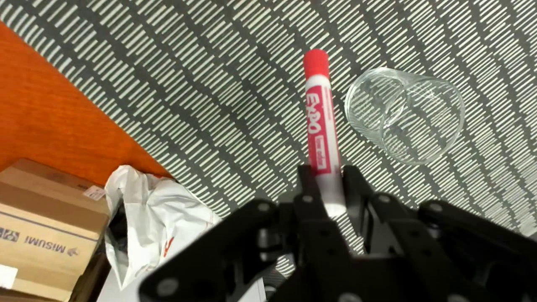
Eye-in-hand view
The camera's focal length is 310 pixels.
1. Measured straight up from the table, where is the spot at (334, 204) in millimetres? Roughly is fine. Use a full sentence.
The spot at (334, 204) is 194 millimetres above the table.
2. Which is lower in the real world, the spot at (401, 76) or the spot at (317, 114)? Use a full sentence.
The one that's lower is the spot at (401, 76).
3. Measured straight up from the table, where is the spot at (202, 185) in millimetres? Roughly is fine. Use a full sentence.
Relative to the table, the height of the spot at (202, 185) is 0 millimetres.
